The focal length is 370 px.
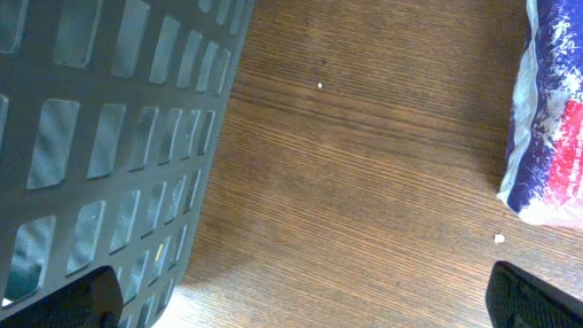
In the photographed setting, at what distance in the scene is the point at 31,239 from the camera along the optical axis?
4.59 inches

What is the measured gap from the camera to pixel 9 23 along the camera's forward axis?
0.290 ft

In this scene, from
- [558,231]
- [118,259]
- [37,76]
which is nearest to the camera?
[37,76]

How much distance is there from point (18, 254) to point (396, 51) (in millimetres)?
223

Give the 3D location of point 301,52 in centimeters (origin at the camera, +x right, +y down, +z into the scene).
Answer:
(0.7, -7.9, 25.9)

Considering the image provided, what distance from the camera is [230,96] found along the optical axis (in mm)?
275

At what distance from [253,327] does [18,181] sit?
0.218 m

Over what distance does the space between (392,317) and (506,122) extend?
0.150 metres

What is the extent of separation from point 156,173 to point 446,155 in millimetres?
176

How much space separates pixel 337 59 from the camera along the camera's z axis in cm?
25.3

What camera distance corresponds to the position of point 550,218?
18.1 cm

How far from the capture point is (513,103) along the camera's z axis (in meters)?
0.213

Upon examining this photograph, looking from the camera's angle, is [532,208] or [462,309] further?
[462,309]

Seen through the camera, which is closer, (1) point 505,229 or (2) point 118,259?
(2) point 118,259

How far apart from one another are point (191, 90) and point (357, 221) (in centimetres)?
14.0

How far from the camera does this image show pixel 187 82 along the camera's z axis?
0.607ft

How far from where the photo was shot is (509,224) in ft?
0.758

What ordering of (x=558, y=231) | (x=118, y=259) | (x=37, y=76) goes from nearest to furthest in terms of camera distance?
(x=37, y=76) < (x=118, y=259) < (x=558, y=231)

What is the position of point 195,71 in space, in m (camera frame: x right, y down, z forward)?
(-0.049, -0.047, 0.191)

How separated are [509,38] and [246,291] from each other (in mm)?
250

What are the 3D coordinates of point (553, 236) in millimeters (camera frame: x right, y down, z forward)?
(164, 45, 225)

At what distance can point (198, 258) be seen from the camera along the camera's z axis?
29.1 cm

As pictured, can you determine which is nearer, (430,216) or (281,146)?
(430,216)
